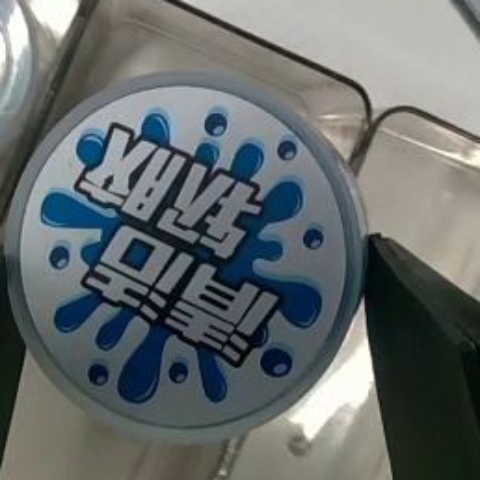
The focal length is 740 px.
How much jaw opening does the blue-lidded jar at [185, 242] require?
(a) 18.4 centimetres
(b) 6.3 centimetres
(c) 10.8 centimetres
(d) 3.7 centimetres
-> b
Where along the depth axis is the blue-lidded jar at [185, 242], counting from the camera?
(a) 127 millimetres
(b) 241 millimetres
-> a
